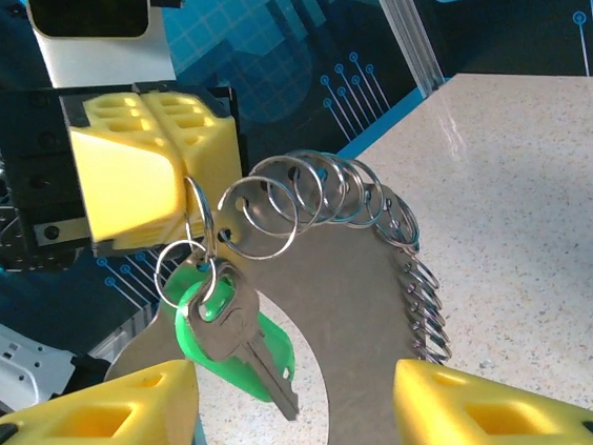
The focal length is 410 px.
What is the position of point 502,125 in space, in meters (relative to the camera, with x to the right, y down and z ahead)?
(0.302, -0.142, 0.609)

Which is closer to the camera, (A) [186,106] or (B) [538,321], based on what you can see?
(A) [186,106]

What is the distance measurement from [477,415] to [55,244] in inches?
6.68

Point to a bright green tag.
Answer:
(185, 335)

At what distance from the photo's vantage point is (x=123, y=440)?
0.192 ft

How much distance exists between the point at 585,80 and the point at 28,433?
723 mm

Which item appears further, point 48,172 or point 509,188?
point 509,188

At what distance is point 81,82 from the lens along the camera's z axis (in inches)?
6.56

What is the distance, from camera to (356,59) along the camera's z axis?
0.806 m

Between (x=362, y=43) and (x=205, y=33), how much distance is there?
302 millimetres

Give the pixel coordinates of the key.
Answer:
(237, 334)

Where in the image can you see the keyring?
(222,312)

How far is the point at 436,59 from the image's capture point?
2.732 ft

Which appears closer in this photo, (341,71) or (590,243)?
(590,243)

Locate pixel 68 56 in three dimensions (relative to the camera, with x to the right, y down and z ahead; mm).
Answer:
(-89, -65, 158)

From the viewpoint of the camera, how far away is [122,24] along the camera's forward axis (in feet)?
0.522

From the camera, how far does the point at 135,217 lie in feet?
0.371

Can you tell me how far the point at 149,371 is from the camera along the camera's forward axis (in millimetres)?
82

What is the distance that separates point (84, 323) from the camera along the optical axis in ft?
2.503

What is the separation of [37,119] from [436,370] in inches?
6.26
